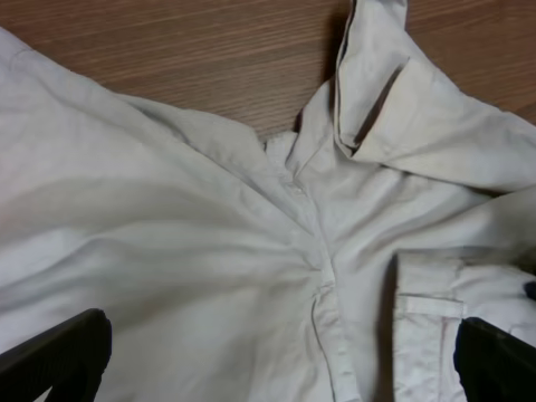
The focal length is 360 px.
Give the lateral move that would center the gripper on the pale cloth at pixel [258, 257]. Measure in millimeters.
22 mm left.
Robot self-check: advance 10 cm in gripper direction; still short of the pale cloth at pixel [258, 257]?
Yes.
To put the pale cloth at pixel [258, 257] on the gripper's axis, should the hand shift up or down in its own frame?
Down.
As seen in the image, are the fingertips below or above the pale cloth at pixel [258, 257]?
Below.
